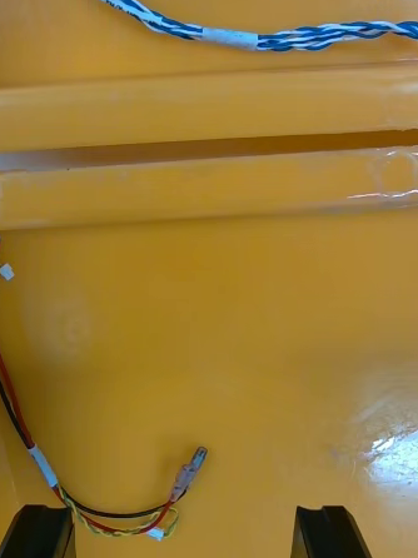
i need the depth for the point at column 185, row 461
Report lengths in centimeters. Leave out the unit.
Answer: 23.3
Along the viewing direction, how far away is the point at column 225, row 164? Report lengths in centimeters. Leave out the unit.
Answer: 12.7
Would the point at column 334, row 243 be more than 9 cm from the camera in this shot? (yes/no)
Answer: yes
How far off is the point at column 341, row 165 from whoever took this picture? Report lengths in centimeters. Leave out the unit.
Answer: 12.8
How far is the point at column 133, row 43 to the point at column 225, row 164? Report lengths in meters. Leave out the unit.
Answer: 0.079
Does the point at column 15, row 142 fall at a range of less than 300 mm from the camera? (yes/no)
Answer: yes
